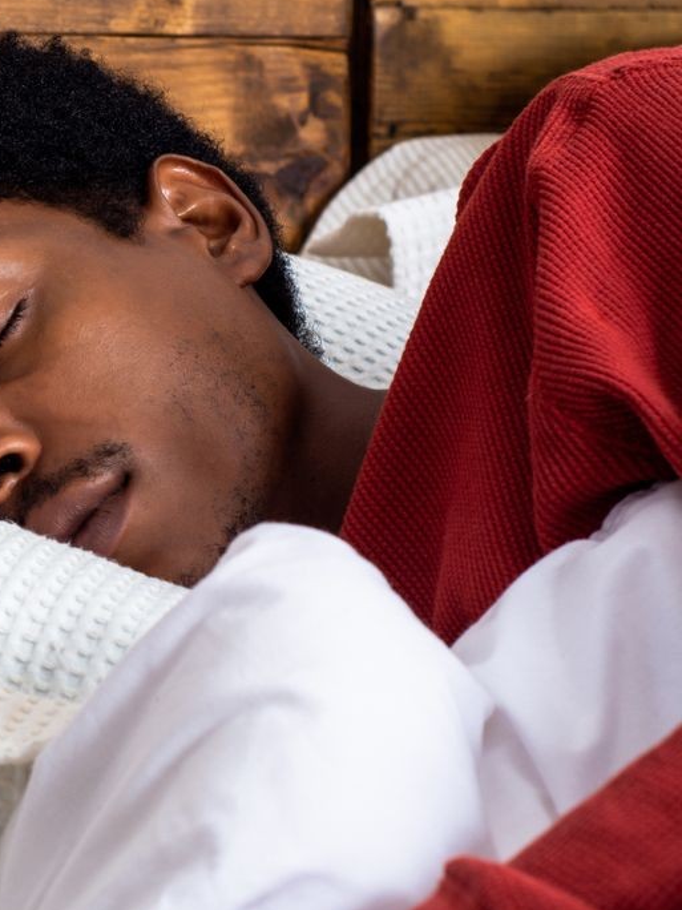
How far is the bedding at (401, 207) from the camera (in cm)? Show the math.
Edges: (494, 134), (414, 301)
Physical size: about 7.4 cm
Size in pixels = sqrt((494 - 414)^2 + (301 - 134)^2) = 185 px
Focal length: about 3850 px
Depth = focal length * physical size / size in pixels = 3850 * 7.4 / 185 = 154.0 cm
